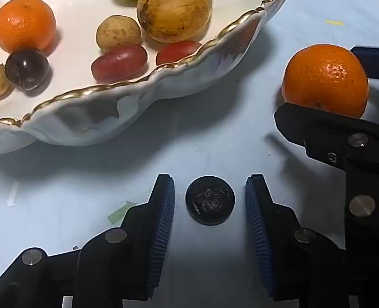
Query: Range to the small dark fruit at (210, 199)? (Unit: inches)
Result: 4.6
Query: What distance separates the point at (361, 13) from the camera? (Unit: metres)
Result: 0.189
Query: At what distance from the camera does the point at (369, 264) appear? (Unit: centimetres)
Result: 6.1
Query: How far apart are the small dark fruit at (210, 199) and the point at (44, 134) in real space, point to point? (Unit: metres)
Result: 0.070
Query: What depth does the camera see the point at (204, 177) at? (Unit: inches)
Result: 4.9
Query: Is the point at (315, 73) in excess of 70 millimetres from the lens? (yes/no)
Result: Yes
